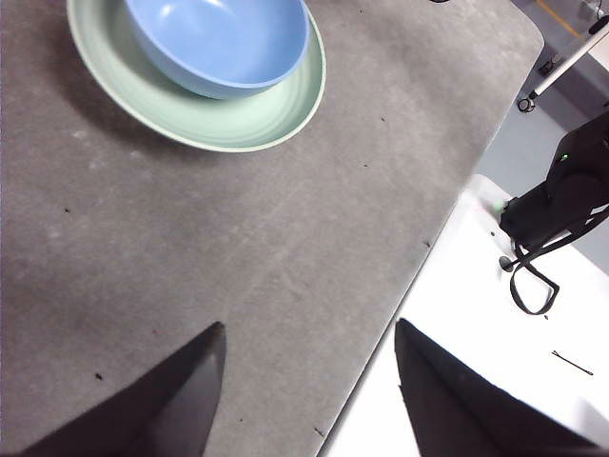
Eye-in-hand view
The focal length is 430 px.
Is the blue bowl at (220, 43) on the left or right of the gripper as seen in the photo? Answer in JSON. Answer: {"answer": "left"}
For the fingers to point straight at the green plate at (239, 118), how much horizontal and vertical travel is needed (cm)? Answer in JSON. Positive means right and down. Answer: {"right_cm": -7.1, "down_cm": -2.5}
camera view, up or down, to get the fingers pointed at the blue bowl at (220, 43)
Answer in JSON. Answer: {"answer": "up"}
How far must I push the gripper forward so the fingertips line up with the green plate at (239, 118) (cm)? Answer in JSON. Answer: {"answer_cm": 32.1}
